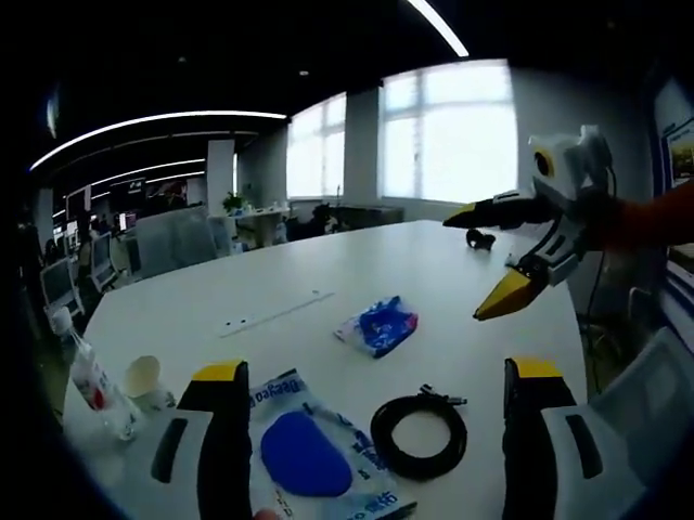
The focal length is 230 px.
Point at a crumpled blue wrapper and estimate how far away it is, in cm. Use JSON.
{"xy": [378, 325], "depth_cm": 39.4}
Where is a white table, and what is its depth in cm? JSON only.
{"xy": [325, 271], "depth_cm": 69.6}
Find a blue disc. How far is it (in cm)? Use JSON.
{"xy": [315, 455], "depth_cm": 16.3}
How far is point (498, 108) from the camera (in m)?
1.64
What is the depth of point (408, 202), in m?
2.62
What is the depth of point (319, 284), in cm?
60.3
